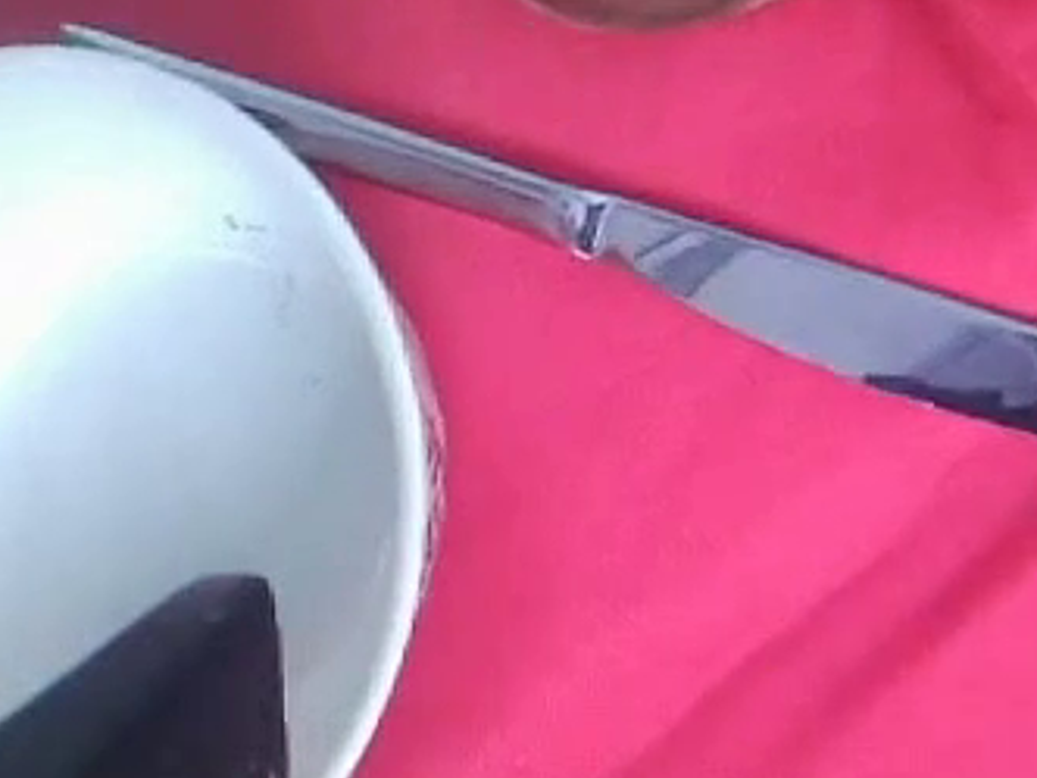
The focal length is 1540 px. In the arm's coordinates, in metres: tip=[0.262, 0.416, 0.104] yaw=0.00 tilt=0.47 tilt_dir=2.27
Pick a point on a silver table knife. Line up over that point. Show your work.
Silver table knife: pixel (891, 335)
Going straight down, the gripper lands at: (951, 472)
Offset right in the image ~ -0.009 m
Offset up in the image ~ 0.020 m
Image right, in the arm's axes = (cos(yaw), sin(yaw)) = (cos(0.00), sin(0.00)) = (1.000, 0.000)
Image up, in the arm's axes = (-sin(yaw), cos(yaw)) = (0.000, 1.000)
Move = offset right * image right + offset up * image up = -0.009 * (1.000, 0.000) + 0.020 * (0.000, 1.000) = (-0.009, 0.020) m
Goal = tip + move = (0.262, 0.416) + (-0.009, 0.020) = (0.253, 0.436) m
Distance to move = sqrt((-0.009)**2 + 0.020**2) = 0.022 m
Lined up to begin with (within 0.02 m)? 0.022 >= 0.02, so no
